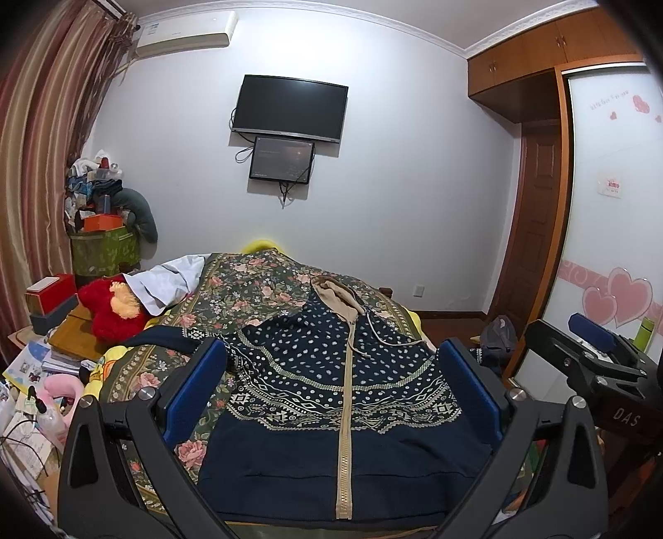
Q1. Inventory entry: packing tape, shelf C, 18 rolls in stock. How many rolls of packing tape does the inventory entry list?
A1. The entry lists 18 rolls of packing tape.

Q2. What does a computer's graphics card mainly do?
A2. A graphics card mainly processes and renders the images shown on a display.

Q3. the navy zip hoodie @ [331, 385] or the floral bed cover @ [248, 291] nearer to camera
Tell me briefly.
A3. The navy zip hoodie, it seems.

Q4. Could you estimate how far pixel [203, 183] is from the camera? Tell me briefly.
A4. About 1.55 m.

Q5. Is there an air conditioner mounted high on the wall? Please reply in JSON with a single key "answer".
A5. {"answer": "yes"}

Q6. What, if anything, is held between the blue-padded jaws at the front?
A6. Nothing visibly gripped

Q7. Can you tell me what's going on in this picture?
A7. A robotic gripper setup faces a navy patterned zip-up garment laid out on a floral-covered bed in a cluttered bedroom with screens on the wall.

